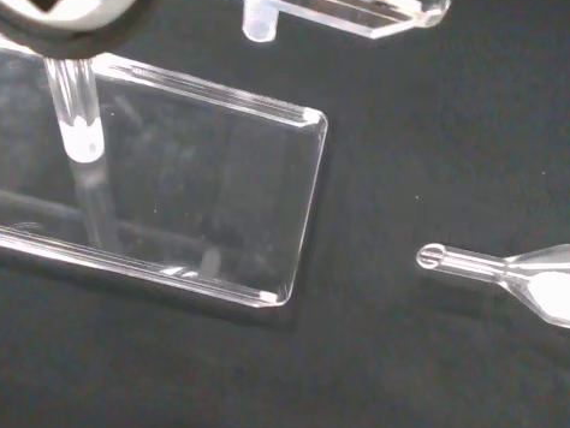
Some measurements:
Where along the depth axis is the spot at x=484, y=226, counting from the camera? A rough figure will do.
It's about 33 centimetres away.

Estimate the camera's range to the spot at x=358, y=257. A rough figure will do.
Roughly 32 centimetres.

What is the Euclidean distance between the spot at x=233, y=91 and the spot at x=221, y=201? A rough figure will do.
They're about 6 centimetres apart.

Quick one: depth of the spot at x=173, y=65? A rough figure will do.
Approximately 34 centimetres.

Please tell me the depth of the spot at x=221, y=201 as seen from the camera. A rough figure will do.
Depth: 32 centimetres.

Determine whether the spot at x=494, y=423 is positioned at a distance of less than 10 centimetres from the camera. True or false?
False

